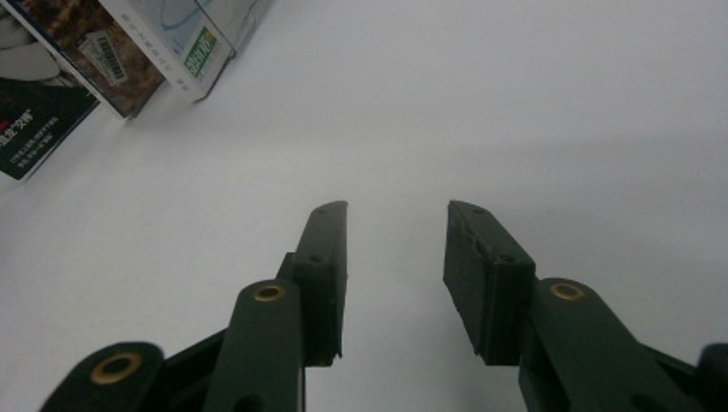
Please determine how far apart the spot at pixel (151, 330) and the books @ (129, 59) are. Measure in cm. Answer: 25.3
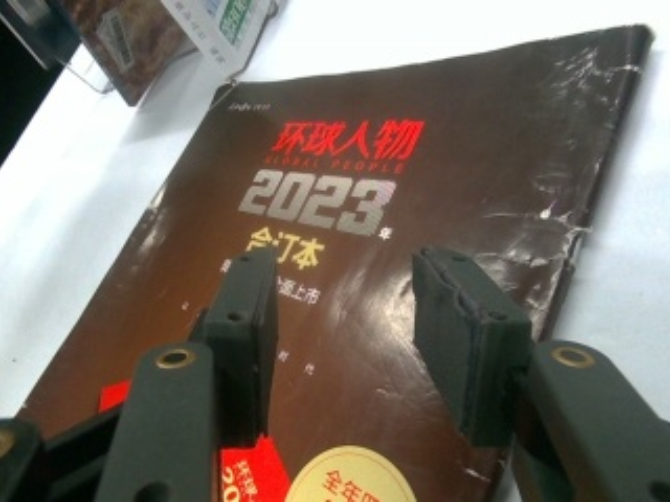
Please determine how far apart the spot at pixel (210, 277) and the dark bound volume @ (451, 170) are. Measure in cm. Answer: 10.8
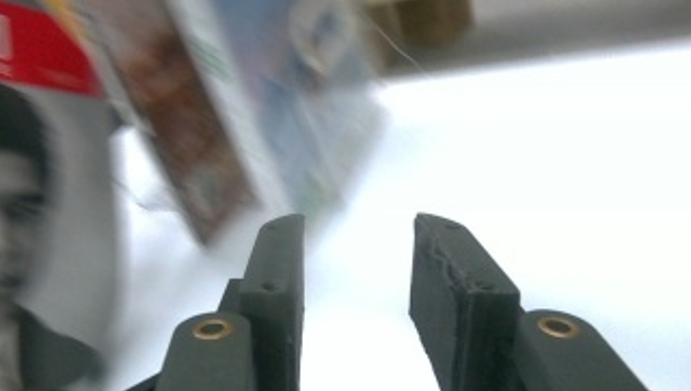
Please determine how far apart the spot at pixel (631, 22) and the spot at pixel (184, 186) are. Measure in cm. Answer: 179.7
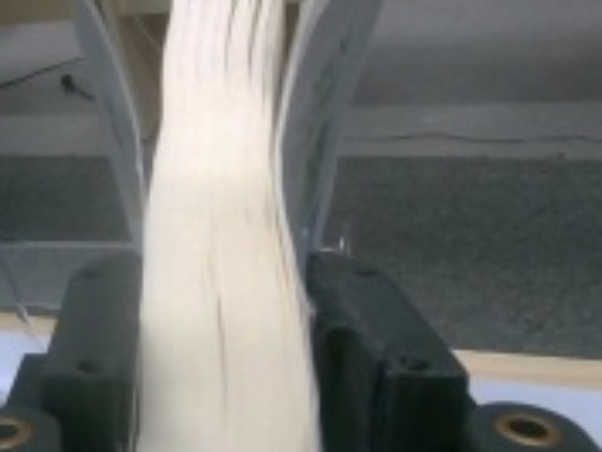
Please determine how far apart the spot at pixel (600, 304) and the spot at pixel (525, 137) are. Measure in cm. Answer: 47.9
